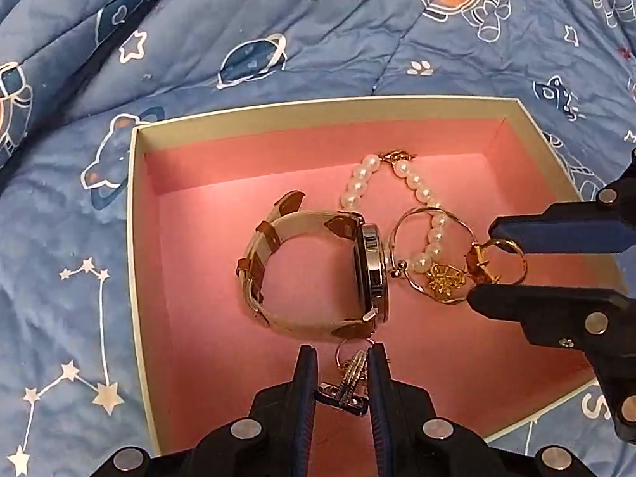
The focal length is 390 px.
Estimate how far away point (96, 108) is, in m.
0.188
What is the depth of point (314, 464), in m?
0.138
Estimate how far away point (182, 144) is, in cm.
15.6
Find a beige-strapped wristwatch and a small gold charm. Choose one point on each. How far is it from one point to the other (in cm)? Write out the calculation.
Beige-strapped wristwatch: pixel (287, 222), depth ≈ 16.8 cm
Small gold charm: pixel (445, 279), depth ≈ 18.3 cm
Difference in the image plane ≈ 7.8 cm
Depth difference = 18.3 − 16.8 = 1.5 cm
Total distance = √(difference in the image plane² + depth difference²) = √(7.8² + 1.5²) = 7.9 cm
